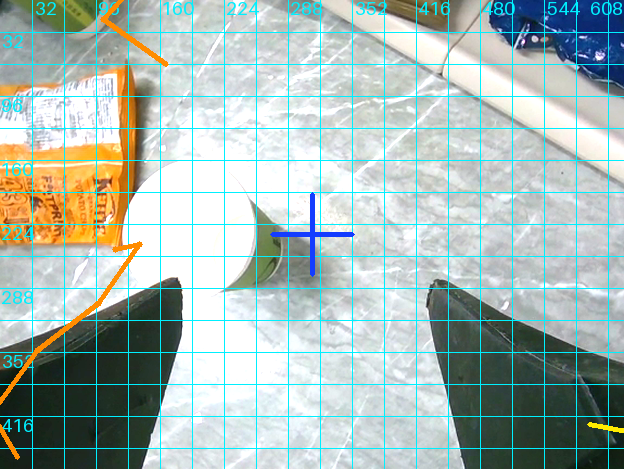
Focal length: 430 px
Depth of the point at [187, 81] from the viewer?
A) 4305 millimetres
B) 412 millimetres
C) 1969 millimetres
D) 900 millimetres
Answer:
B) 412 millimetres
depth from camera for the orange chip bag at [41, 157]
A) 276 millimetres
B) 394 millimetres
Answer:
B) 394 millimetres
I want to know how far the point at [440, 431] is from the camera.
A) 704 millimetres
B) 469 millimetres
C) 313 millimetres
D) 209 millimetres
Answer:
C) 313 millimetres
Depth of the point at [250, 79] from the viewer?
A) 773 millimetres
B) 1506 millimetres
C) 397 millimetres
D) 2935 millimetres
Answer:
C) 397 millimetres
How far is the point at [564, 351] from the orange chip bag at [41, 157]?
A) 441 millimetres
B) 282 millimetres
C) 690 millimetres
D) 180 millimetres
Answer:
A) 441 millimetres
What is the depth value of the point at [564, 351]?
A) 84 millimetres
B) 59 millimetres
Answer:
A) 84 millimetres
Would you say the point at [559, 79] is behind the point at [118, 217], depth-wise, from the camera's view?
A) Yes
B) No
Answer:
B) No
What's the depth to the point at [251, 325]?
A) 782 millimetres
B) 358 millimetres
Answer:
B) 358 millimetres
